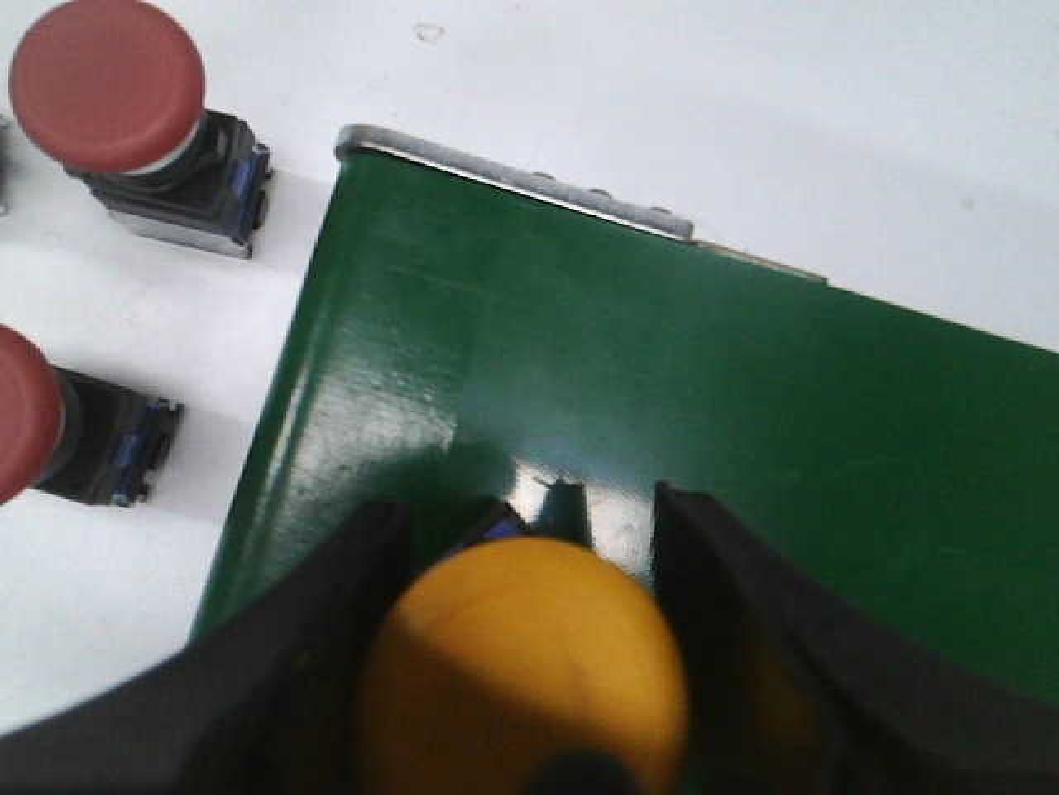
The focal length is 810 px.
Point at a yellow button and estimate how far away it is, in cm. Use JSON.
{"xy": [520, 673], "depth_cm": 9.1}
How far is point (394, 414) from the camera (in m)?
0.167
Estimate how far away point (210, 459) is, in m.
0.229
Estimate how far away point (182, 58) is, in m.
0.168
